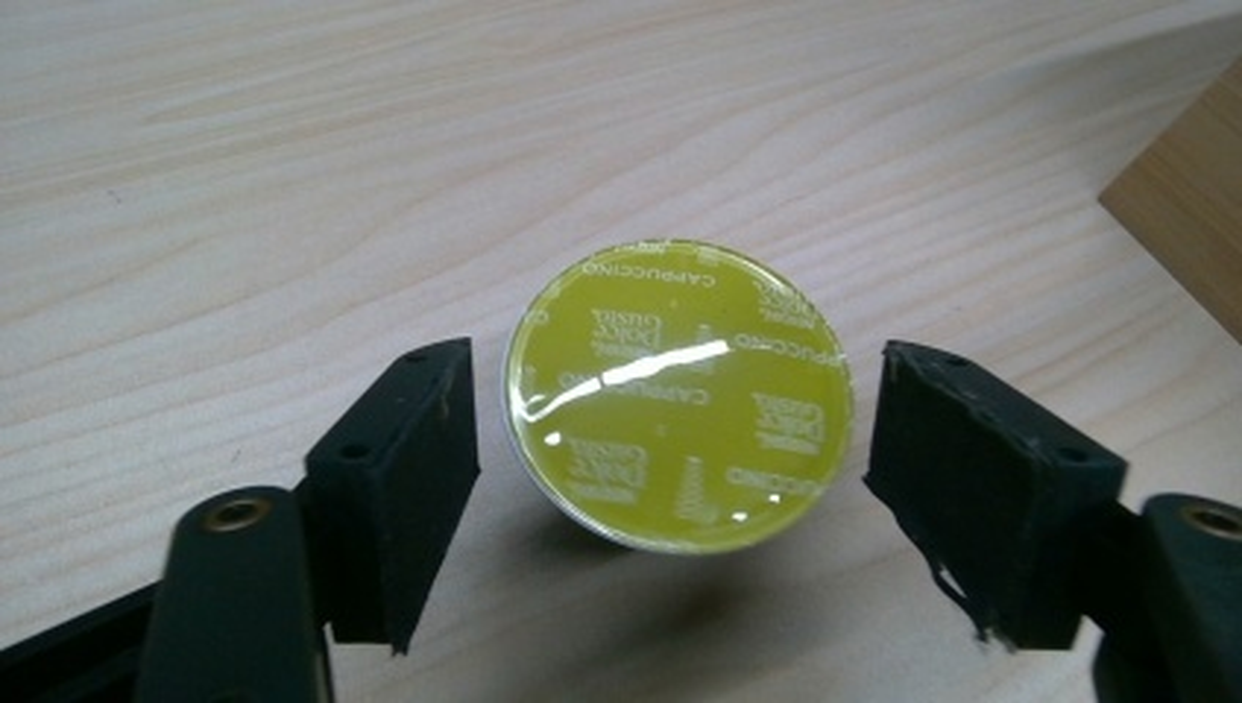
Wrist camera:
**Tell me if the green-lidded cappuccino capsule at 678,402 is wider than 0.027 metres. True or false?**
true

